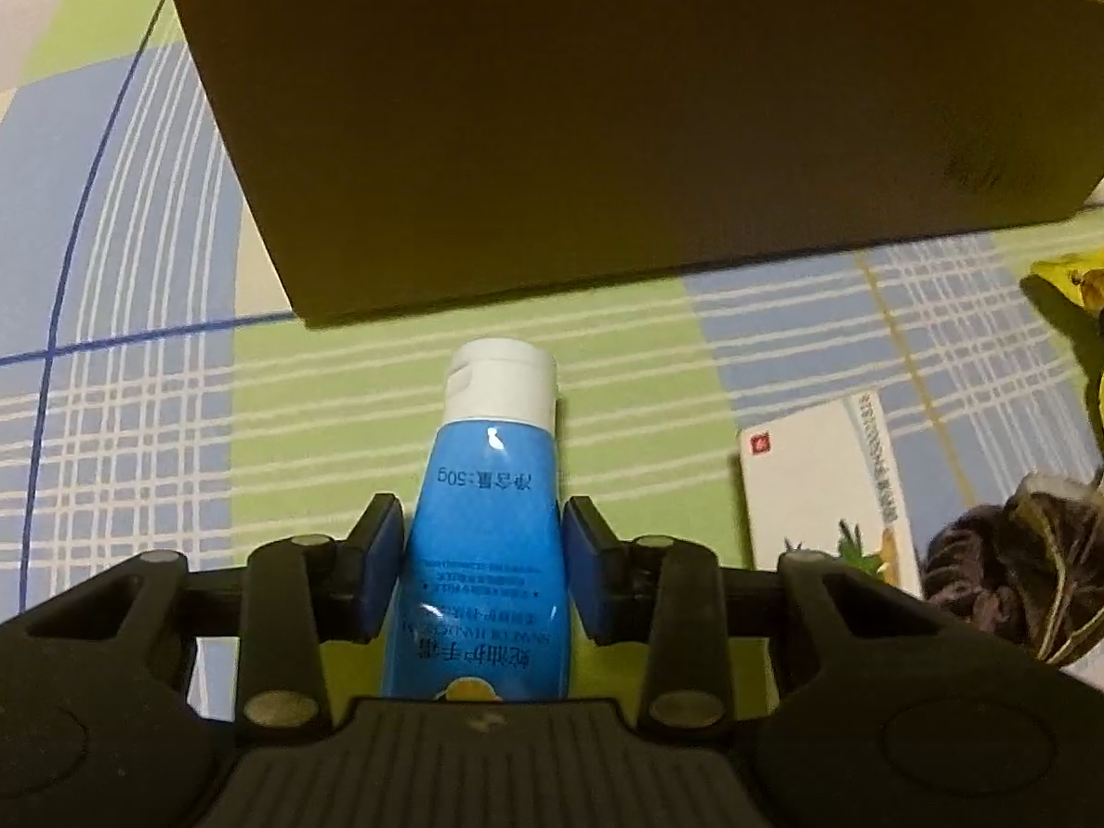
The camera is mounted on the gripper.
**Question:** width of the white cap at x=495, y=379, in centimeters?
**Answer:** To fit around the white cap at x=495, y=379, the fingers should spread 2.7 centimeters.

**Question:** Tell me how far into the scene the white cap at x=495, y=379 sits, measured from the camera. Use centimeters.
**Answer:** Measured from the camera, the white cap at x=495, y=379 is 16.0 centimeters away.

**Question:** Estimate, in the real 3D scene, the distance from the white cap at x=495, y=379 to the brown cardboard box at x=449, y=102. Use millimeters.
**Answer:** Measured in 3D, the distance from the white cap at x=495, y=379 to the brown cardboard box at x=449, y=102 is 64 millimeters.

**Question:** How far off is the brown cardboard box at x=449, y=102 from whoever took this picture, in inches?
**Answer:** The range from the camera to the brown cardboard box at x=449, y=102 is 5.7 inches.

